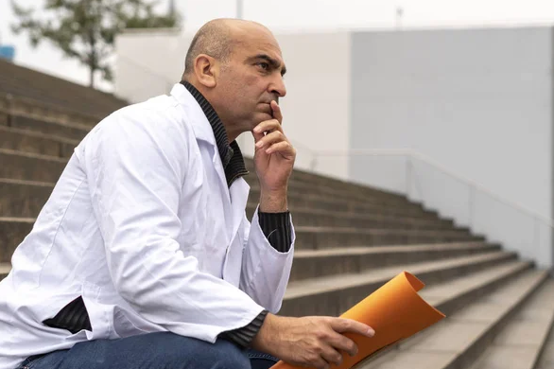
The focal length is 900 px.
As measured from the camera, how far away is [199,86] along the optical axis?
201 cm

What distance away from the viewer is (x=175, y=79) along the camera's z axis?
671 inches

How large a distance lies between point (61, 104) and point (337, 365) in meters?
8.28

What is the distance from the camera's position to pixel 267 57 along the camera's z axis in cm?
201

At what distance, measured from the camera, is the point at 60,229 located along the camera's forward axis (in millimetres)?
1755

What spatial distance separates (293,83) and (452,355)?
13106mm

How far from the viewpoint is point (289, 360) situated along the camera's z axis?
1.67 meters

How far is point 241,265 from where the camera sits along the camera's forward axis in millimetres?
2122

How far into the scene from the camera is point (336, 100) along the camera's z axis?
16896 mm

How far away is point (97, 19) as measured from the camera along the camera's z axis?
25.7 meters

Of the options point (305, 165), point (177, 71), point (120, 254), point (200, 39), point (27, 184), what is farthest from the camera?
point (177, 71)

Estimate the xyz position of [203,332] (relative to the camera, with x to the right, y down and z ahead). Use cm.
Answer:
(-13, 27, 164)

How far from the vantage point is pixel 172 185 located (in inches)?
67.8

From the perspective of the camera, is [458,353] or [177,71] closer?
[458,353]

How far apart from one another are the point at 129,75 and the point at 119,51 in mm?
3462

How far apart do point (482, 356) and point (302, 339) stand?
3779mm

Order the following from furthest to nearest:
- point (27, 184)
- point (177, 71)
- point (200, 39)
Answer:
1. point (177, 71)
2. point (27, 184)
3. point (200, 39)

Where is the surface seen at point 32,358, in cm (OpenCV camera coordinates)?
(-47, 33, 173)

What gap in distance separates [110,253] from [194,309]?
183 millimetres

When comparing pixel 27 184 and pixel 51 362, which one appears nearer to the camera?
pixel 51 362

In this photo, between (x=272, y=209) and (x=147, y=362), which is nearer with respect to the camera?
(x=147, y=362)

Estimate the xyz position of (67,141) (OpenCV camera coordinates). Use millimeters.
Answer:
(-1286, -264, 5553)

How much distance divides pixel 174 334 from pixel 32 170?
305 cm
